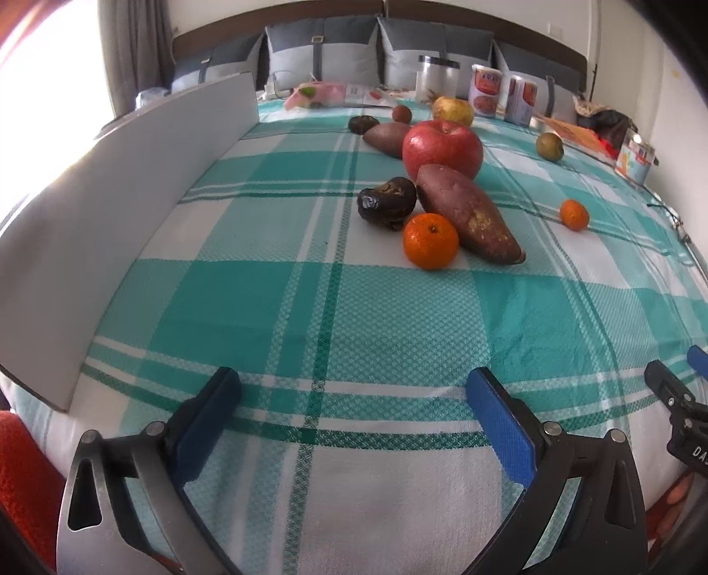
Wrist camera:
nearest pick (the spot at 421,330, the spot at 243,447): the spot at 243,447
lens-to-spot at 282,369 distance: 11.5 cm
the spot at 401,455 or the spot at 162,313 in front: the spot at 401,455
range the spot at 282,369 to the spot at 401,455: 6.2 cm
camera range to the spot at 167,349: 12.0 cm
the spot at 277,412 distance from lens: 10.2 cm
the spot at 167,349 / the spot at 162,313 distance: 2.7 cm
